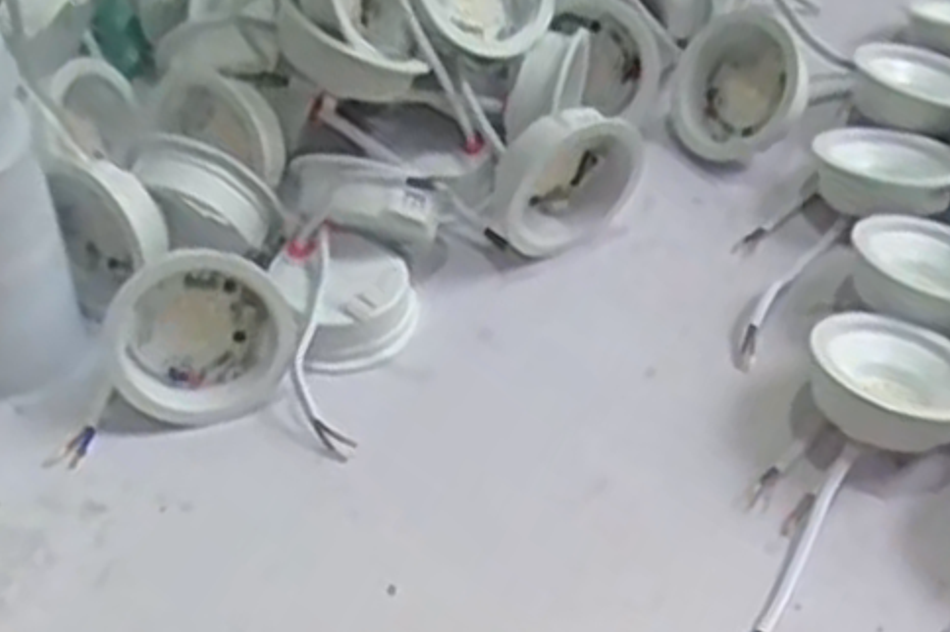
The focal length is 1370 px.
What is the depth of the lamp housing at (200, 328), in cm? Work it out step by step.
Opposite edges: (102, 337), (297, 337)
Real size ≈ 7.7 cm
Size in the image = 297 - 102 = 195 px
Depth = focal length · real size / size in the image = 1370 · 7.7 / 195 = 54.1 cm
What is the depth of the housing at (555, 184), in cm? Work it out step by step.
Opposite edges: (493, 184), (637, 184)
Real size ≈ 6.4 cm
Size in the image = 637 - 493 = 144 px
Depth = focal length · real size / size in the image = 1370 · 6.4 / 144 = 60.9 cm
